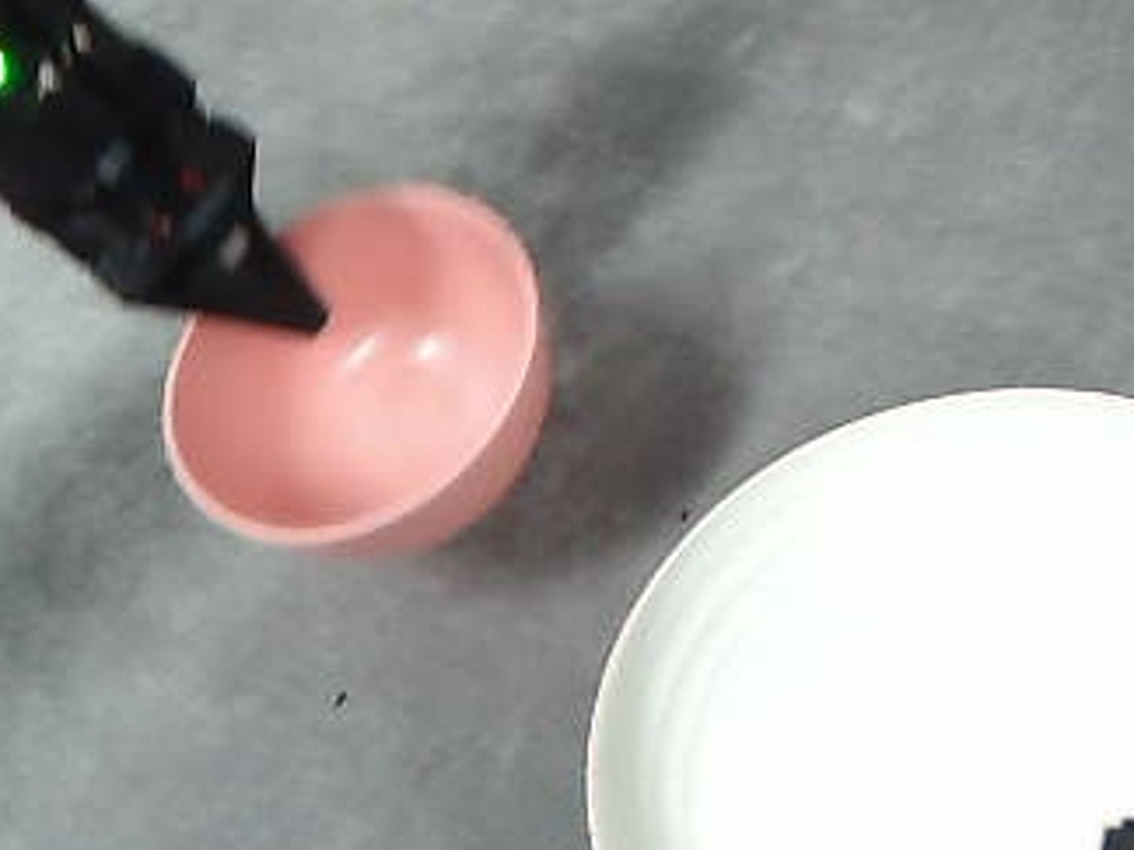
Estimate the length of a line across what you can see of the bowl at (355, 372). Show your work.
Physical size: about 12.4 cm
Edges: (227, 526), (519, 244)
Size in pixels = sqrt((519 - 227)^2 + (526 - 244)^2) = 406 px
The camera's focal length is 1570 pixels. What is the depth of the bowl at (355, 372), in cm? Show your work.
Distance from the camera = focal length * physical size / size in pixels = 1570 * 12.4 / 406 = 48.0 cm
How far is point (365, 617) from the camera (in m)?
0.512
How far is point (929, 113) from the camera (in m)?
0.538
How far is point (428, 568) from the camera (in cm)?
51.3
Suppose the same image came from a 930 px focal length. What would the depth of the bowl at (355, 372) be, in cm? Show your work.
Distance from the camera = focal length * physical size / size in pixels = 930 * 12.4 / 406 = 28.4 cm
